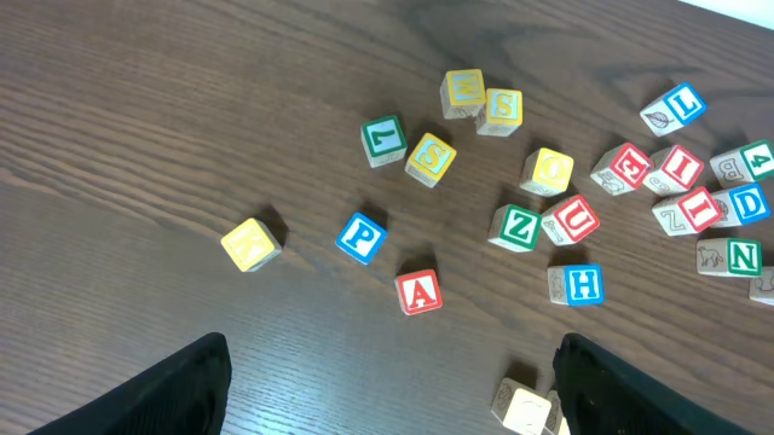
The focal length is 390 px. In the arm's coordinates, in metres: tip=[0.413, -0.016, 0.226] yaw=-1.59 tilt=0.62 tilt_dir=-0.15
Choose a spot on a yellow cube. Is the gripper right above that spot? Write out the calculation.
Yellow cube: at (431, 158)
Where the gripper would land: (363, 303)
Gap right in the image ≈ 0.052 m
Gap up in the image ≈ 0.115 m
Image right, in the arm's axes = (cos(yaw), sin(yaw)) = (cos(-1.59), sin(-1.59)) = (-0.019, -1.000)
Image up, in the arm's axes = (-sin(yaw), cos(yaw)) = (1.000, -0.019)
Move = gap right × image right + gap up × image up = 0.052 × (-0.019, -1.000) + 0.115 × (1.000, -0.019) = (0.114, -0.054) m
Target = tip + move = (0.413, -0.016) + (0.114, -0.054) = (0.527, -0.070) m
Distance to move = √(0.114² + (-0.054)²) = 0.126 m
Lined up (within 0.02 m)? 0.126 ≥ 0.02, so no
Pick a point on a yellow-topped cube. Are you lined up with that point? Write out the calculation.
Yellow-topped cube: at (463, 92)
Where the gripper would land: (363, 303)
Gap right in the image ≈ 0.079 m
Gap up in the image ≈ 0.172 m
Image right, in the arm's axes = (cos(yaw), sin(yaw)) = (cos(-1.59), sin(-1.59)) = (-0.019, -1.000)
Image up, in the arm's axes = (-sin(yaw), cos(yaw)) = (1.000, -0.019)
Move = gap right × image right + gap up × image up = 0.079 × (-0.019, -1.000) + 0.172 × (1.000, -0.019) = (0.170, -0.082) m
Target = tip + move = (0.413, -0.016) + (0.170, -0.082) = (0.583, -0.098) m
Distance to move = √(0.170² + (-0.082)²) = 0.189 m
Lined up (within 0.02 m)? 0.189 ≥ 0.02, so no
